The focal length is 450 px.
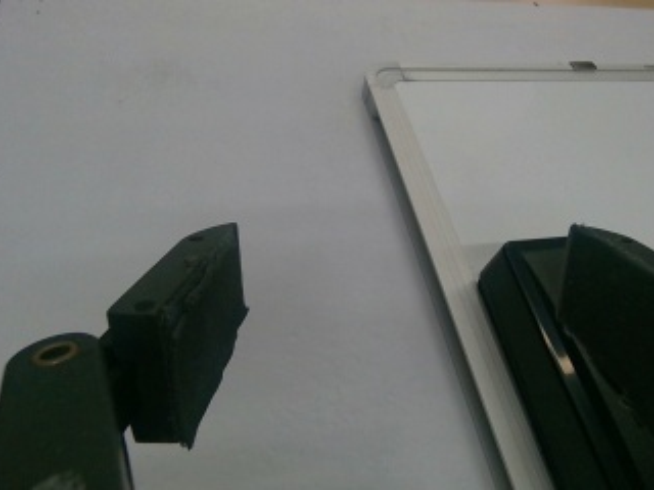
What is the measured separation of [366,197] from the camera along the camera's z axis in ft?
0.75

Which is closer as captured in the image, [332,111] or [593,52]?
[332,111]

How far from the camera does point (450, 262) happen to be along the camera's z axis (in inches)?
7.71

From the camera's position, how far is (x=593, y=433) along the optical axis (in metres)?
0.14

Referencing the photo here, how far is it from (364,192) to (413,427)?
0.382 ft

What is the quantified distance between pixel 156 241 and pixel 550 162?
214 millimetres

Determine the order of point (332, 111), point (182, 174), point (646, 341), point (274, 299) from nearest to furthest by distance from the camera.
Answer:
point (646, 341) → point (274, 299) → point (182, 174) → point (332, 111)

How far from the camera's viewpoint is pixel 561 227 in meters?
0.22

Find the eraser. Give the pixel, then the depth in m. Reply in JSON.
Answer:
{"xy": [536, 337], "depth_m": 0.155}

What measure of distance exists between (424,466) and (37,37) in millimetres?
317

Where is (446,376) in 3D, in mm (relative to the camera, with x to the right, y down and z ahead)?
(48, 53, 176)

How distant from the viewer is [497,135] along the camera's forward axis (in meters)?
0.26

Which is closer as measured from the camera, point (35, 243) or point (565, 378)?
point (565, 378)

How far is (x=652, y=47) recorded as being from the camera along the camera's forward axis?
0.35 metres

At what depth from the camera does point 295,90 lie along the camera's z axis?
0.894 feet

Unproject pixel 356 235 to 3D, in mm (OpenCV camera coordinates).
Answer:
(15, -4, 213)

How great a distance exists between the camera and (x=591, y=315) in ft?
0.28

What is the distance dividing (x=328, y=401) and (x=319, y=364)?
0.01 m
